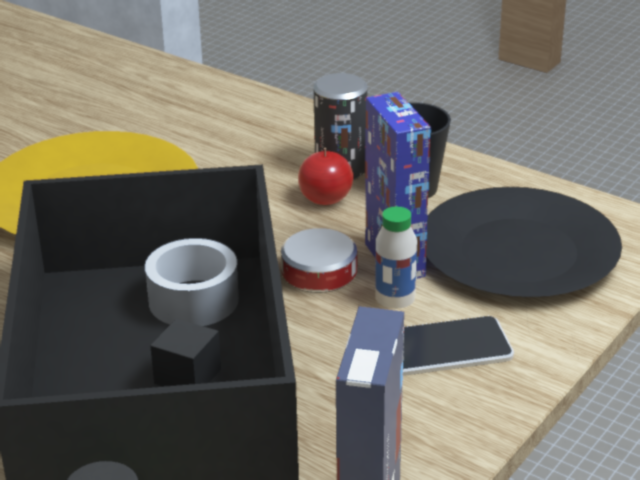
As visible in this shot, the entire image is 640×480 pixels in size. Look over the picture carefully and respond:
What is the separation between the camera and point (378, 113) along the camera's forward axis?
4.733 feet

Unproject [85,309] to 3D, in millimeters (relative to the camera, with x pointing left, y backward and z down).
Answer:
(254, -1471, 75)

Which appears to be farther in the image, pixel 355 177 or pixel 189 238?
pixel 355 177

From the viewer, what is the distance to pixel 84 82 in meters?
1.935

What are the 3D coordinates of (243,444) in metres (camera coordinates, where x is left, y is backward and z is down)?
(0.068, -1.210, 0.182)

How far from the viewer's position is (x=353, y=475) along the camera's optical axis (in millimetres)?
1121

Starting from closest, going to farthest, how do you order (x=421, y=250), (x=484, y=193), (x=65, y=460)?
(x=65, y=460) < (x=421, y=250) < (x=484, y=193)

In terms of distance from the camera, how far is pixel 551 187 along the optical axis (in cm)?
167.6

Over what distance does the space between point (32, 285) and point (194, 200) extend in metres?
0.203

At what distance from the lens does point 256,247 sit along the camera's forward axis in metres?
1.543

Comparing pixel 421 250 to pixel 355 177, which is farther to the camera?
pixel 355 177

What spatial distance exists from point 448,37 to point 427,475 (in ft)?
8.435

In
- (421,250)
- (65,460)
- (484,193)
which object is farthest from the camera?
(484,193)

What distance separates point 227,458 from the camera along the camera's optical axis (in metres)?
1.217

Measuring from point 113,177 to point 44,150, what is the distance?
0.297 m

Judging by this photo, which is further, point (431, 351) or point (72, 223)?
point (72, 223)

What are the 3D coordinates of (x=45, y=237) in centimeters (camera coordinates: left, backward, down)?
(30.4, -150.5, -0.3)

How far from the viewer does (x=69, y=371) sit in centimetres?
138.2

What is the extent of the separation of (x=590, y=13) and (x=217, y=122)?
222.7 centimetres

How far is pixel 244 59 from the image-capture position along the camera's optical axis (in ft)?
11.798

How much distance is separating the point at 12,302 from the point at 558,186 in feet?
2.349

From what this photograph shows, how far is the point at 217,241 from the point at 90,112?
420 mm

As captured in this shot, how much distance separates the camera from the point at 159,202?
1.497m
